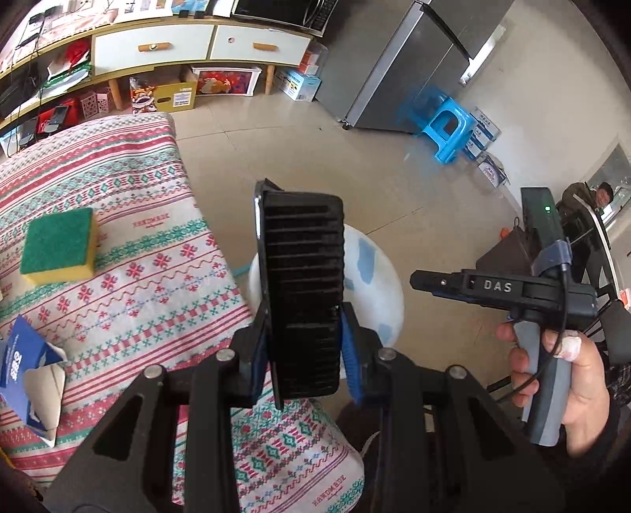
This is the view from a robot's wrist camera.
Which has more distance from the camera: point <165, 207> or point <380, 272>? Point <380, 272>.
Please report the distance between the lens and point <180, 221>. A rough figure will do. 23 centimetres.
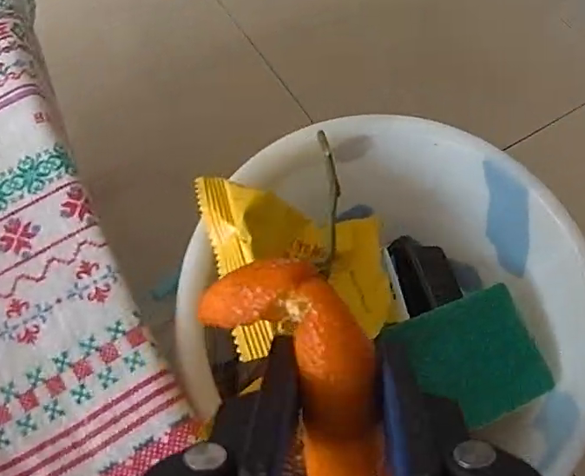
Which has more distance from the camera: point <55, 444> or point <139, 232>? Point <139, 232>.
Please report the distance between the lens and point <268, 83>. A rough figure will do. 65 centimetres.
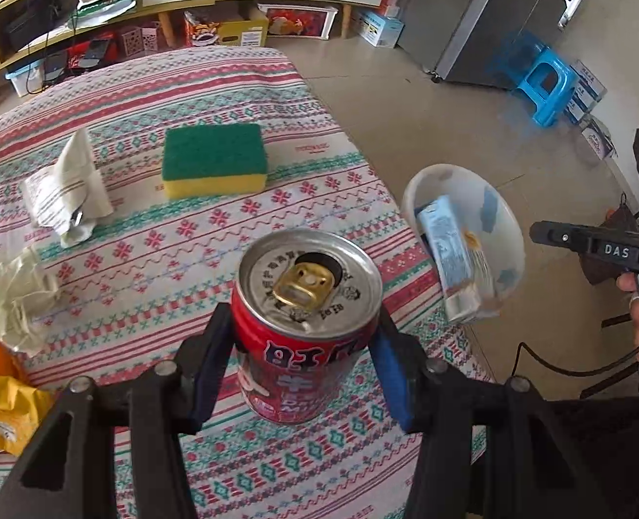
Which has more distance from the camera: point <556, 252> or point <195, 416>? Point <556, 252>.
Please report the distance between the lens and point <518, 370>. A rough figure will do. 63 centimetres.
